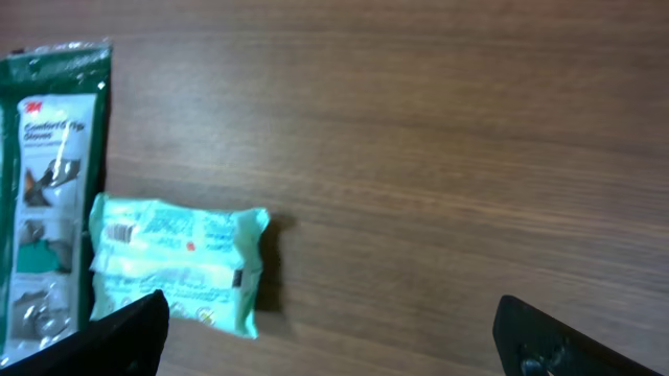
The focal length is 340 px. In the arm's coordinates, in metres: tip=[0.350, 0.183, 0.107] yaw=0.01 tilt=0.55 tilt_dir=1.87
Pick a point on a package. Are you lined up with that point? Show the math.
Package: at (172, 249)
Going straight down, the gripper lands at: (363, 261)
Gap right in the image ≈ -0.116 m
Gap up in the image ≈ 0.006 m
Image right, in the arm's axes = (cos(yaw), sin(yaw)) = (cos(0.01), sin(0.01)) = (1.000, 0.010)
Image up, in the arm's axes = (-sin(yaw), cos(yaw)) = (-0.010, 1.000)
Move = gap right * image right + gap up * image up = -0.116 * (1.000, 0.010) + 0.006 * (-0.010, 1.000) = (-0.116, 0.005) m
Target = tip + move = (0.350, 0.183) + (-0.116, 0.005) = (0.234, 0.188) m
Length of the move = sqrt((-0.116)^2 + 0.005^2) = 0.116 m
Lined up (within 0.02 m)? 0.116 >= 0.02, so no
